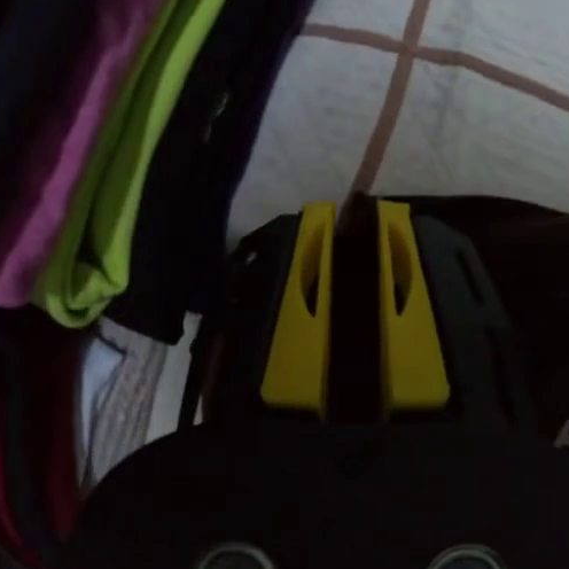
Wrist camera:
**Where along the depth axis is the spot at x=226, y=106, counting from the camera in cm? Digits only.**
16.0

**how far between the spot at x=93, y=360 and the spot at x=67, y=180
Give it in cm. Digits only.**
16.6

**Give an estimate of the distance between the spot at x=505, y=80 and the spot at x=143, y=64. Give it in cm. Digits only.**
26.5

**Tell me the distance from the camera to the spot at x=67, y=180. Give it in cm. Digits only.**
10.3

**Is the gap between the camera and the spot at x=143, y=64 smaller than 20cm? (Y/N)**
Y

**Do you think the spot at x=267, y=0 or the spot at x=93, y=360 is closer to the camera?**
spot at x=267, y=0

**Estimate how far the spot at x=267, y=0 lies from the spot at x=301, y=95 in the physical scene. Give it in cm. Digits only.**
10.3

**I'd like the distance from the camera to the spot at x=301, y=95. Give it in cm. Digits only.**
23.7

